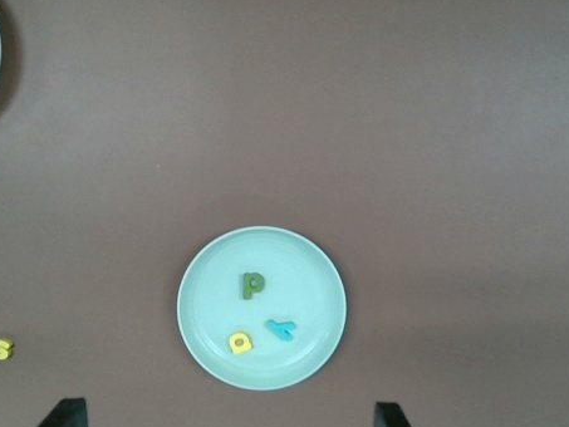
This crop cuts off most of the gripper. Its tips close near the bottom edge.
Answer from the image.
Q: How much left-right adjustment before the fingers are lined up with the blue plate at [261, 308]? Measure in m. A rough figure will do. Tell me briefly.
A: It comes to 0.01m right.
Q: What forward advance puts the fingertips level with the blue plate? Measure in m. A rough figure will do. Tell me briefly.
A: Close to 0.42m.
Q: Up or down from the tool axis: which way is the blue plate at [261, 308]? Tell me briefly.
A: Move the gripper down.
